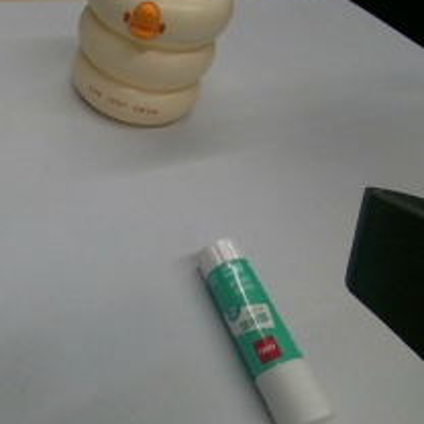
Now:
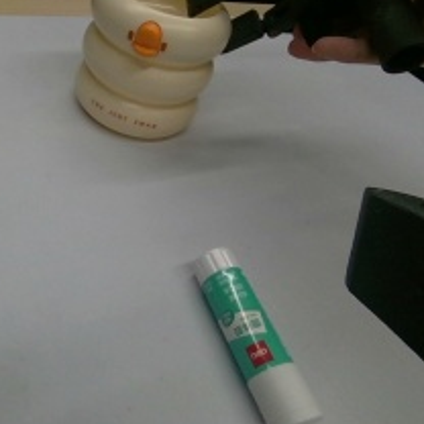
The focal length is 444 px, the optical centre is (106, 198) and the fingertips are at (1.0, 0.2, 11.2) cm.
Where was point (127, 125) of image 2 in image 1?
[127, 112]
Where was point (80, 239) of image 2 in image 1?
[79, 232]
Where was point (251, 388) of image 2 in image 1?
[259, 385]
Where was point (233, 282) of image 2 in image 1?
[238, 274]
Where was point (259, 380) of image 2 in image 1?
[268, 376]
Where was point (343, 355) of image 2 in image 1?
[355, 348]
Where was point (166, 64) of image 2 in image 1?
[165, 46]
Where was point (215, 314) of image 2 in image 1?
[220, 308]
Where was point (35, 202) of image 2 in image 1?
[33, 195]
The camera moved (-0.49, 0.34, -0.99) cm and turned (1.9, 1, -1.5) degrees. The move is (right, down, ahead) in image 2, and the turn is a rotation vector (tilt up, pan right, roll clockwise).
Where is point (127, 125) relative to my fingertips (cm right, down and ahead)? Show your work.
Match in image 1: (127, 112)
Lens distortion: small
Without the rotation = (127, 112) rotated by (-1.9, -1, 1.5) degrees = (121, 128)
Shift in x = 121 - 127 = -6 px, too small to triangulate
Depth ≈ 33.6 cm
Right of the camera = (x - centre x) * depth / focal length = (127 - 106) * 33.6 / 444 = 1.6 cm
Down from the camera = (y - centre y) * depth / focal length = (125 - 198) * 33.6 / 444 = -5.5 cm
From the fingertips = (right, down, depth) - fingertips = (1.6, -5.5, 33.6) - (1.0, 0.2, 11.2) = (0.6, -5.7, 22.4) cm
Is that point where the fingertips would close? no
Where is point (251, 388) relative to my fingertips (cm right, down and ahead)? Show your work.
Match in image 1: (259, 385)
Lens distortion: small
Without the rotation = (259, 385) rotated by (-1.9, -1, 1.5) degrees = (247, 405)
Shift in y = 405 - 388 = 17 px
Pixels from centre = 405 - 198 = 207 px
Depth = (focal length * move down - pixels from centre * move ahead) / shift = (444 * 0.34 - 207 * (-0.99)) / 17 = (150.96 - (-204.93)) / 17 = 355.89 / 17 = 20.9 cm
Right of the camera = (x - centre x) * depth / focal length = (251 - 106) * 20.9 / 444 = 6.8 cm
Down from the camera = (y - centre y) * depth / focal length = (388 - 198) * 20.9 / 444 = 8.9 cm
From the fingertips = (right, down, depth) - fingertips = (6.8, 8.9, 20.9) - (1.0, 0.2, 11.2) = (5.8, 8.7, 9.7) cm
Is that point where the fingertips would close? no
